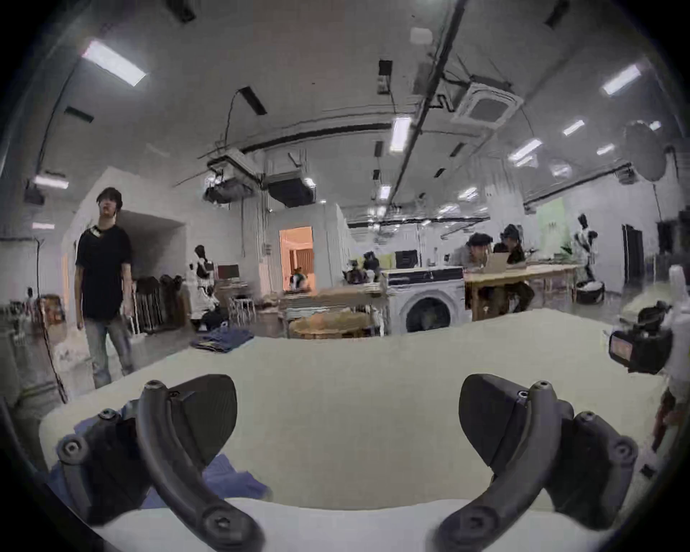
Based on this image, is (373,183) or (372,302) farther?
(373,183)

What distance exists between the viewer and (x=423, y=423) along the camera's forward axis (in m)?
0.323

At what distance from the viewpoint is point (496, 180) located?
4.972 m

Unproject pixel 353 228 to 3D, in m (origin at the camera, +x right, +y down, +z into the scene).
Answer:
(0.350, -1.961, 8.227)

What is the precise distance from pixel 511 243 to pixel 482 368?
2220 millimetres

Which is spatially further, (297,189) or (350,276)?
(297,189)

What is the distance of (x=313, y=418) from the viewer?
1.247ft

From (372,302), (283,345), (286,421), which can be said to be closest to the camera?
(286,421)

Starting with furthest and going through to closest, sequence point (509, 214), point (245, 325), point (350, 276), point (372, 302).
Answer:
point (509, 214) → point (245, 325) → point (350, 276) → point (372, 302)

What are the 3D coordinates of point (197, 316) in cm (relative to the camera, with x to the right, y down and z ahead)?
(-256.5, 68.6, 292.0)

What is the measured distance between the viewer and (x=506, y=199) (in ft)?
16.160

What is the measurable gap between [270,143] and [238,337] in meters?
4.220

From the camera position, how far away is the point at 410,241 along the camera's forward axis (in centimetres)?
811.4

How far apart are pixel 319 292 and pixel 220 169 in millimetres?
5054

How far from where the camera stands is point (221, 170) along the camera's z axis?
4.353 meters

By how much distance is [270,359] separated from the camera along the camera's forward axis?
28.08 inches

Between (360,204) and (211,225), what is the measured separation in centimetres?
595.5

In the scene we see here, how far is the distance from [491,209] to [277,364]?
7.355m

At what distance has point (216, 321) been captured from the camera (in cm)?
298.7

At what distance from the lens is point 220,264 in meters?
4.931

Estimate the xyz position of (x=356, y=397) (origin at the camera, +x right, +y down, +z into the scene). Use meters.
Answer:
(0.028, 0.304, 0.458)

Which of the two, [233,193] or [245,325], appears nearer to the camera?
[245,325]

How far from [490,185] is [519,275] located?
5.961 metres
